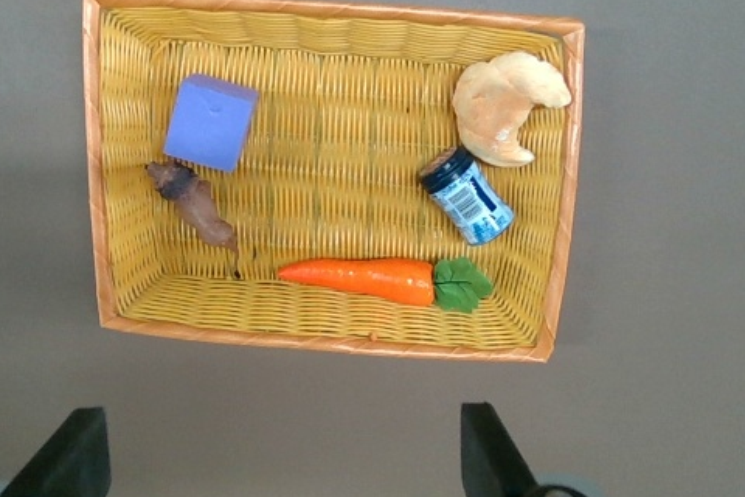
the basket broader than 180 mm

yes

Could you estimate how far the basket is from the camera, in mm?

528

